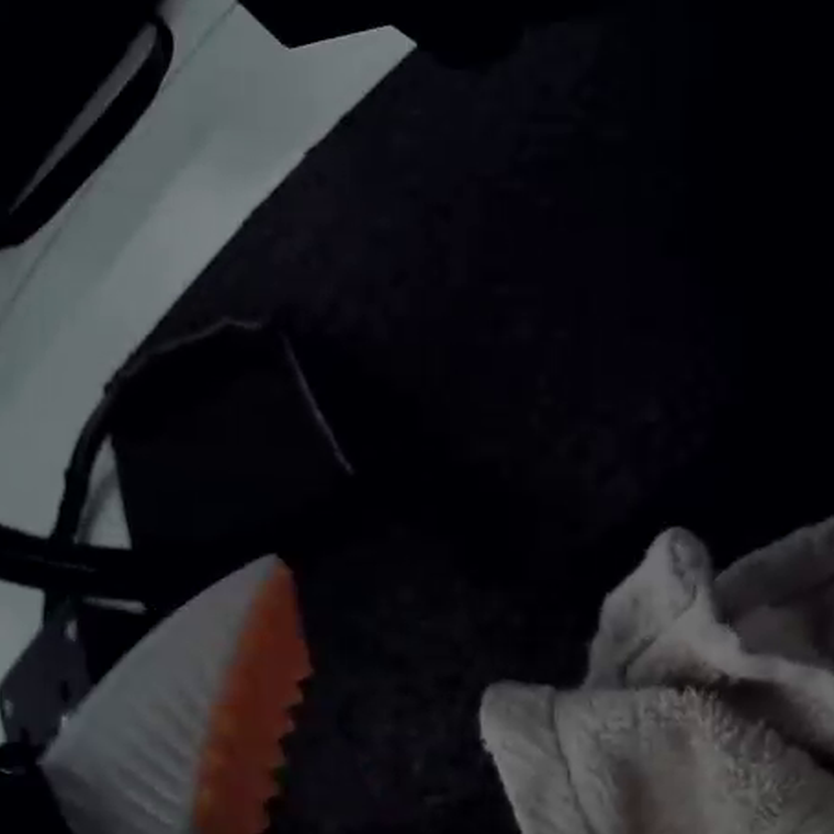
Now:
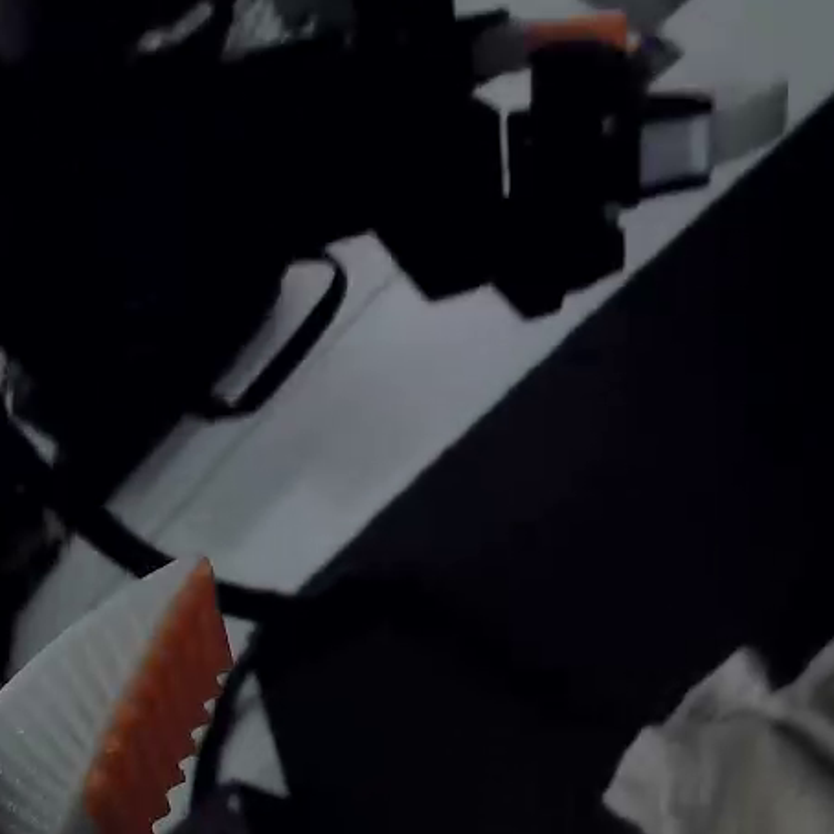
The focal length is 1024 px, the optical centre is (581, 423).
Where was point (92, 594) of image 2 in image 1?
out of view
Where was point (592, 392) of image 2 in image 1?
[519, 57]
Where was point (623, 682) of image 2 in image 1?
[560, 511]
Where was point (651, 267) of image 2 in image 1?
out of view
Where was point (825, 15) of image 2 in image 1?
out of view
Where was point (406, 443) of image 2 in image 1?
[276, 151]
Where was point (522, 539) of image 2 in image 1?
[413, 275]
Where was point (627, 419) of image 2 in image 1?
[569, 93]
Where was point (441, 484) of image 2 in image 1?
[311, 201]
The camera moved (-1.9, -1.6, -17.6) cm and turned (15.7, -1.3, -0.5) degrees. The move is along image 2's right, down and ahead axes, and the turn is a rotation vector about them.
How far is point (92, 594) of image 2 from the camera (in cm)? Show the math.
Match in image 1: out of view, so can't triangulate
Depth ≈ 79.0 cm
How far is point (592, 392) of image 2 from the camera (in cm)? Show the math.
Match in image 1: (519, 57)
Lens distortion: too large to triangulate
Depth ≈ 52.9 cm
